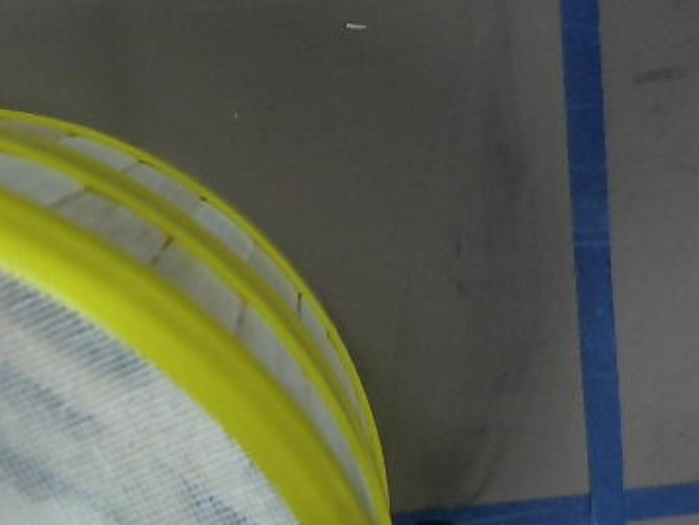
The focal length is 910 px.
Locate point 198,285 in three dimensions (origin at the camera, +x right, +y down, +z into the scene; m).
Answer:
(-0.025, 0.004, 0.150)

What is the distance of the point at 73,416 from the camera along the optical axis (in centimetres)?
17.4

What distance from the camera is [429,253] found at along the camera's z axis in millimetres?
245

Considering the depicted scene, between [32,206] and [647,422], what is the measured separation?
0.615ft

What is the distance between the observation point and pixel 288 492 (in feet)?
0.430

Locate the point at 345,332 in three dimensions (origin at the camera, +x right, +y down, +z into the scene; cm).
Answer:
(-0.1, 1.9, 24.7)

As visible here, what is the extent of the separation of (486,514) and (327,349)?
0.227ft

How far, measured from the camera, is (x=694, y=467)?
0.261 m

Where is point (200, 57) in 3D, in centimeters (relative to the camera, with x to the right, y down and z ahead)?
(-3.9, -5.3, 23.2)

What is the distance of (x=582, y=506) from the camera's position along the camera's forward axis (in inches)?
10.29

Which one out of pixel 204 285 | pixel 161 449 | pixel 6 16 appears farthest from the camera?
pixel 6 16

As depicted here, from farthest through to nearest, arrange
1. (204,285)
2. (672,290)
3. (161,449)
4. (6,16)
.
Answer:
(672,290) > (6,16) > (161,449) > (204,285)

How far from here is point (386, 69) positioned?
0.235m

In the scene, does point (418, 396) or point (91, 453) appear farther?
point (418, 396)

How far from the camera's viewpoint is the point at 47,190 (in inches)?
5.81

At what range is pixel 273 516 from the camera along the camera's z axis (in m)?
0.168

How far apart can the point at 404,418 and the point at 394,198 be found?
6.2 cm

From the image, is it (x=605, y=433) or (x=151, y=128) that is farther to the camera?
(x=605, y=433)

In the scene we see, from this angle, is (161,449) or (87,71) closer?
(161,449)

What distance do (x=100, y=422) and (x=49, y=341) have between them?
0.060 feet

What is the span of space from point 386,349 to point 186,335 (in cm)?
12.3

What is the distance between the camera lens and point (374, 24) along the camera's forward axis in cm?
23.2

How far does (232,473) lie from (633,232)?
13.4 centimetres
